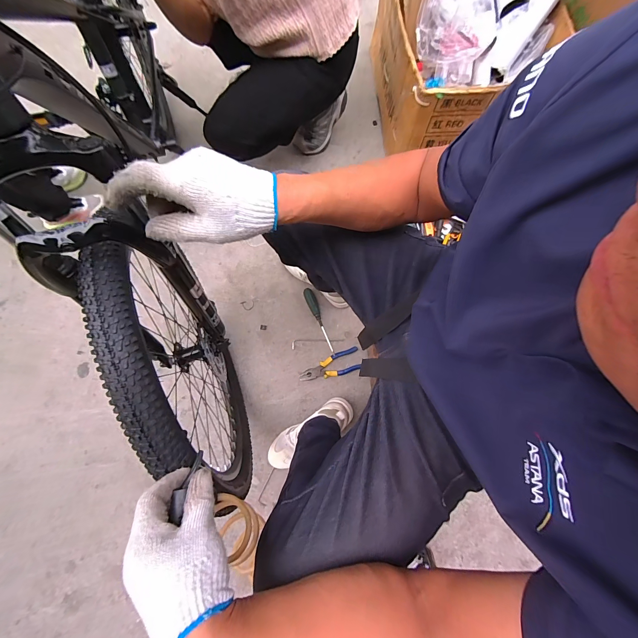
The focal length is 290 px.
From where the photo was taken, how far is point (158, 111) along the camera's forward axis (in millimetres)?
1014

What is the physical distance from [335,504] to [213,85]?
1.498 metres

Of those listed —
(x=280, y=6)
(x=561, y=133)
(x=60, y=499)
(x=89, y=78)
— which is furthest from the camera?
(x=89, y=78)

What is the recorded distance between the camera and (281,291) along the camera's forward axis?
3.105 ft

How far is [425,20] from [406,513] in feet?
3.629

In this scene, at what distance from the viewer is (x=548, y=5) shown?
75.4 centimetres

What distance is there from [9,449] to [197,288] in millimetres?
899

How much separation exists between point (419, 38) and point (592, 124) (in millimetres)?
856

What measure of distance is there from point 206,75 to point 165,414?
1.382 metres

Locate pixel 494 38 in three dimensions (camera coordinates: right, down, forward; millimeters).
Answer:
(481, -770, 795)

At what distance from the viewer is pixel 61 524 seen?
0.803m

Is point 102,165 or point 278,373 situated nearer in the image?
point 102,165

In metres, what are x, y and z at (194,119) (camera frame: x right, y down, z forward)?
(-0.447, -0.718, 1.042)

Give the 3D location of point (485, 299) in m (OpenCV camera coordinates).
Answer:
(0.153, -0.018, 0.267)

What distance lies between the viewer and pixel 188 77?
1154 mm

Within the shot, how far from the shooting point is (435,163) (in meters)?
0.360

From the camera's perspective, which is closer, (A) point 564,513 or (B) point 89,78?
(A) point 564,513

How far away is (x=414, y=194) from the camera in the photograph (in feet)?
1.233

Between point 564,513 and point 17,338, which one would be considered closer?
point 564,513

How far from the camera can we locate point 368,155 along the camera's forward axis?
3.586ft

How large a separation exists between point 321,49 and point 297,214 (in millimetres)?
674

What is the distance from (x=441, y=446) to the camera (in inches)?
15.61

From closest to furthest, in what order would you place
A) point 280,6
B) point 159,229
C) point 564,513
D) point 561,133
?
1. point 561,133
2. point 564,513
3. point 159,229
4. point 280,6
